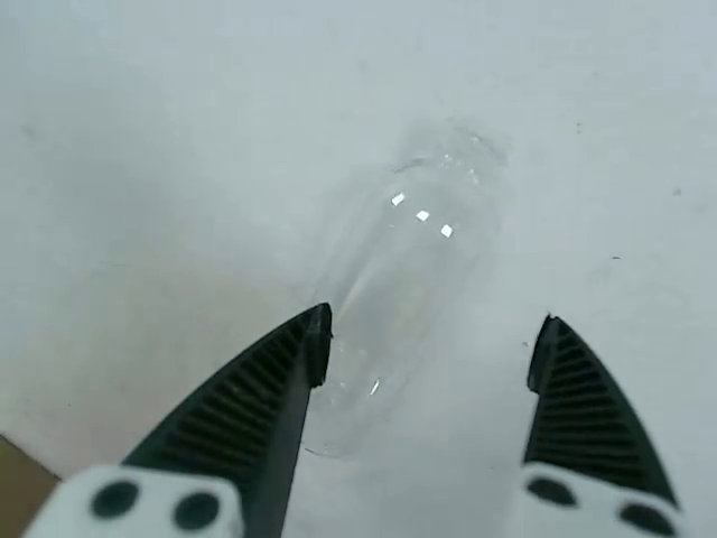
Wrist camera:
1. Give me the range from the camera to the spot at (636,91).
Measured from the camera, the spot at (636,91) is 15.8 centimetres away.
2. Can you measure the spot at (532,158) to the spot at (95,247)?
Measured point to point, the spot at (532,158) and the spot at (95,247) are 17.0 centimetres apart.
3. Tell me the distance from the camera to the spot at (95,247).
The range from the camera to the spot at (95,247) is 20.4 centimetres.
4. camera to the spot at (173,165) distance pls
The distance from the camera to the spot at (173,165) is 18.8 centimetres.
5. Camera distance of the spot at (299,200)?
From where the picture was taken, the spot at (299,200) is about 18.4 centimetres away.
